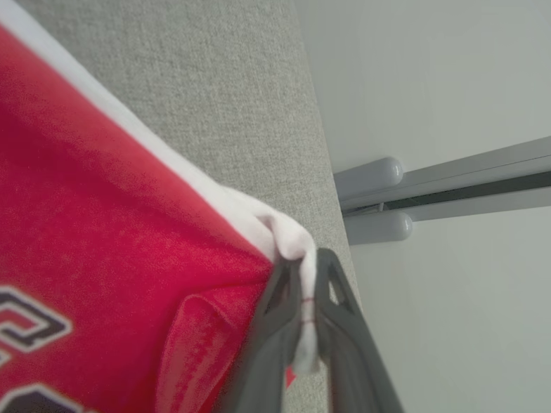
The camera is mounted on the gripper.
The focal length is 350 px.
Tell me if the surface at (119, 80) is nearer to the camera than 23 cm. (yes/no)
yes
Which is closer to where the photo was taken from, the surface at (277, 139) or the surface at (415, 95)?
the surface at (277, 139)
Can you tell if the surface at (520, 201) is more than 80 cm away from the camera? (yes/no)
no
